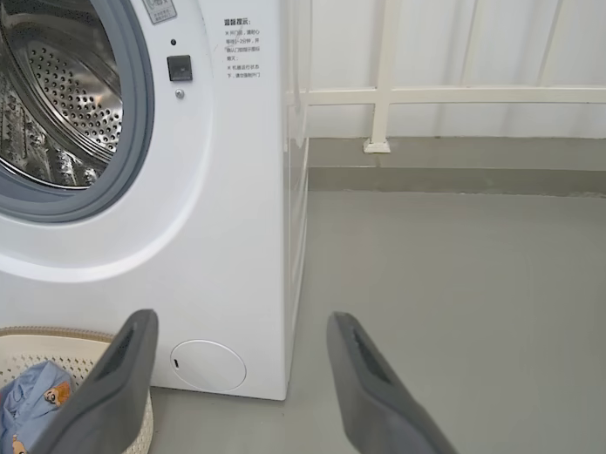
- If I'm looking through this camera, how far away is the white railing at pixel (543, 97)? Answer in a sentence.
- Seen from the camera, the white railing at pixel (543, 97) lies at a depth of 1179 mm.
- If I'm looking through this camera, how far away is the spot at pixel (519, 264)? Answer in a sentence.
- Seen from the camera, the spot at pixel (519, 264) lies at a depth of 912 mm.
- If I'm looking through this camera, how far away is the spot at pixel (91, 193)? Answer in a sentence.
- Seen from the camera, the spot at pixel (91, 193) lies at a depth of 444 mm.
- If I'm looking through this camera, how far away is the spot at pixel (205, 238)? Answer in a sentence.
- Seen from the camera, the spot at pixel (205, 238) lies at a depth of 448 mm.
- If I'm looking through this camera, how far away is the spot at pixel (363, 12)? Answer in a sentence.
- Seen from the camera, the spot at pixel (363, 12) lies at a depth of 1125 mm.
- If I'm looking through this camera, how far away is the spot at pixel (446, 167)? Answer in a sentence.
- Seen from the camera, the spot at pixel (446, 167) lies at a depth of 1165 mm.
